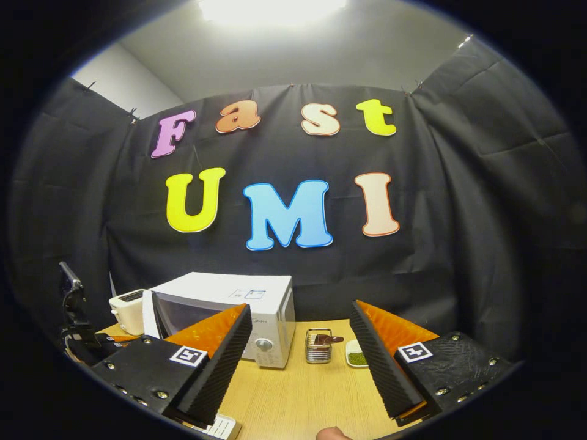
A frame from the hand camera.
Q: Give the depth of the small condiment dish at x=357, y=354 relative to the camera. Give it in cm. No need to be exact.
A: Approx. 41 centimeters.
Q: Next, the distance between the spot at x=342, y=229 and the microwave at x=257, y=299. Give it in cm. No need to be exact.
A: Approx. 47 centimeters.
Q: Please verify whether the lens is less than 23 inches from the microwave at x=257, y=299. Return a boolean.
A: True
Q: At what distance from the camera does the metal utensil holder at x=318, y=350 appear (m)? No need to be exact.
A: Approx. 0.41 meters.
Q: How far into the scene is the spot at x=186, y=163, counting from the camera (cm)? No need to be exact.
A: Approx. 83 centimeters.
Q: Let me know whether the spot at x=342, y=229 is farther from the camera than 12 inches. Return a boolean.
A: True
